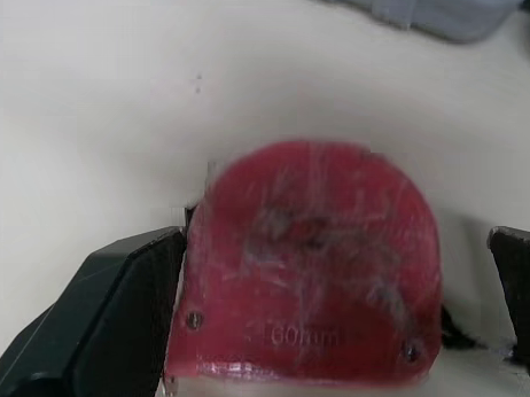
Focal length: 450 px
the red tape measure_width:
0.05m.
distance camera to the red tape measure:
0.09m.
